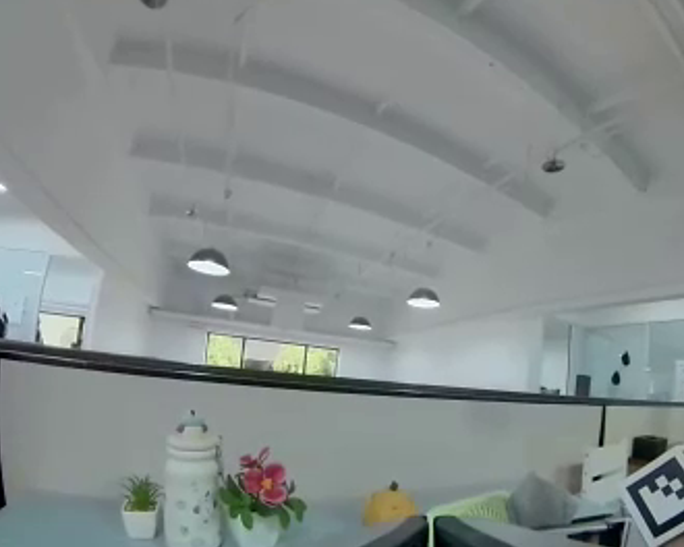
<question>What is the direct line distance between the surface at (438, 463) and the surface at (527, 386) in m?</question>
<answer>roughly 4.04 m</answer>
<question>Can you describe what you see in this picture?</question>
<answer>A desk with potted plants, a pale patterned bottle and a few other items stands against a low partition, in a bright room with a high white beamed ceiling and hanging lamps.</answer>
<question>How much more distant from the viewpoint is the surface at (438, 463) than the green basket at (467, 508) in m?</question>
<answer>roughly 0.40 m</answer>
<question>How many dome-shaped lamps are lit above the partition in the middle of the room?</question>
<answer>There are four lit dome-shaped lamps.</answer>
<question>From the green basket at (467, 508), how far is the surface at (581, 119) in m?</question>
<answer>roughly 3.38 m</answer>
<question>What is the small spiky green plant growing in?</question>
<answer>a small white pot</answer>
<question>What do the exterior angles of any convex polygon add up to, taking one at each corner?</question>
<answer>360 degrees</answer>
